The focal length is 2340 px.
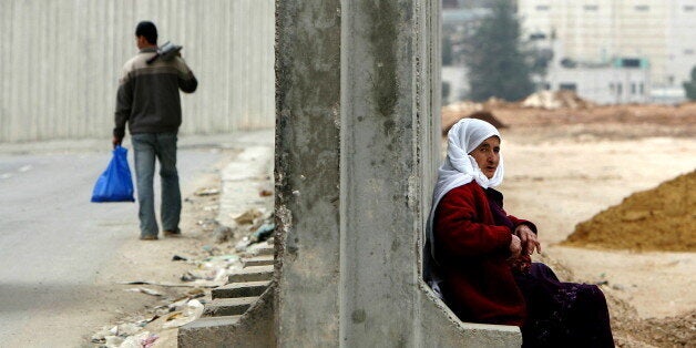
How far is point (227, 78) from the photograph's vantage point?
57352mm

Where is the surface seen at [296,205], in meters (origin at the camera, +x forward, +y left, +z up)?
(8.26, 0.18, -0.11)

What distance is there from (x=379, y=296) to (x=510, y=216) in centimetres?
155

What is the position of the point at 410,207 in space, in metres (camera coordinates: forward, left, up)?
(8.52, -0.23, -0.12)

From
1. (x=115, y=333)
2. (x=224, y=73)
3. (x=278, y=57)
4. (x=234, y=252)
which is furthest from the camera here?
(x=224, y=73)

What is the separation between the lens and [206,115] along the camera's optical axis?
5655 centimetres

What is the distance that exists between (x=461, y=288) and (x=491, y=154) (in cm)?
68

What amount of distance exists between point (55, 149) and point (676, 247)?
3003 cm

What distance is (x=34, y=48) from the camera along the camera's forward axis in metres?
54.8

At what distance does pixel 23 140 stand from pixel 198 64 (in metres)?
5.08

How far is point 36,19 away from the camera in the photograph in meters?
54.7

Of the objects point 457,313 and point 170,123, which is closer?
point 457,313

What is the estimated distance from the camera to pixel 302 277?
8226 millimetres

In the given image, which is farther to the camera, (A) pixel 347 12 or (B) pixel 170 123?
(B) pixel 170 123

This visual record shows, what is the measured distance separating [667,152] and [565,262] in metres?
41.0

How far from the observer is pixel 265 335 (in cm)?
870

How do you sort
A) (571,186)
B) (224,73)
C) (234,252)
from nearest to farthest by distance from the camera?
(234,252) < (571,186) < (224,73)

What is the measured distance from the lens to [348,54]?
860cm

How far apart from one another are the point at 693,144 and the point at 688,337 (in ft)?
176

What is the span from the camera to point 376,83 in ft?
28.2

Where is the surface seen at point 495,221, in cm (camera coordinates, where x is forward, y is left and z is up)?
(949, -60, -19)

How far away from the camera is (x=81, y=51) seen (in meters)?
55.7

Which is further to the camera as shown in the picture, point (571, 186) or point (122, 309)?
point (571, 186)
